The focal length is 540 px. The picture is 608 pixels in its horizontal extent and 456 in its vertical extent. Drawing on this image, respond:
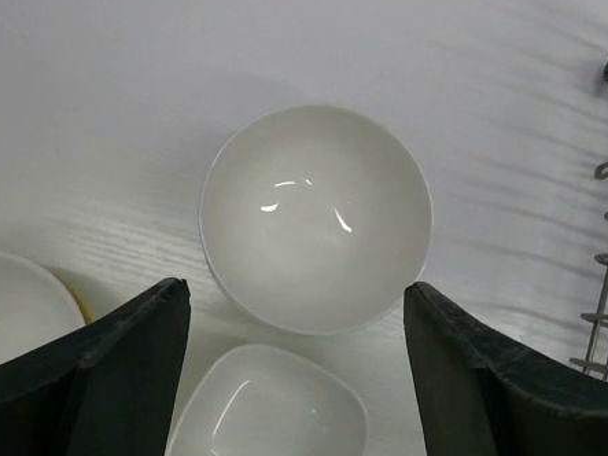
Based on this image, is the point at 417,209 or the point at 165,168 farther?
the point at 165,168

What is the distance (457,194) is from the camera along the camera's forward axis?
1.213 ft

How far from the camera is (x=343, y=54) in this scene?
14.67 inches

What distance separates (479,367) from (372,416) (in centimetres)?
27.6

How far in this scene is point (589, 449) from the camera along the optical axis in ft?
0.16

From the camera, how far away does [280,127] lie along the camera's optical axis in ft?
0.93

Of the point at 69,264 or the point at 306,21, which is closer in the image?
the point at 69,264

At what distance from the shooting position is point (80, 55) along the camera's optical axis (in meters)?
0.35

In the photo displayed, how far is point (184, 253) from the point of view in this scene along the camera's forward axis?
1.118 ft

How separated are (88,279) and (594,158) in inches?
14.15

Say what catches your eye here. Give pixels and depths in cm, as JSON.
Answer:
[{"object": "round white bowl", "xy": [317, 214], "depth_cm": 33.8}]

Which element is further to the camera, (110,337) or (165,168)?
(165,168)

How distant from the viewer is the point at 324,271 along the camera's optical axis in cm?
34.3

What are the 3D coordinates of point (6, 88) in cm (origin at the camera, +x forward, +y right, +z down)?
(34.0, -18.7, -8.7)

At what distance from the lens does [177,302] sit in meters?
0.14

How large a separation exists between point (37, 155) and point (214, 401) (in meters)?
0.19

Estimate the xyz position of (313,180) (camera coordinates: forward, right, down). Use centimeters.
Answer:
(32.8, 0.6, -2.9)

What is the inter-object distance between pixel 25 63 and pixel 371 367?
294 millimetres
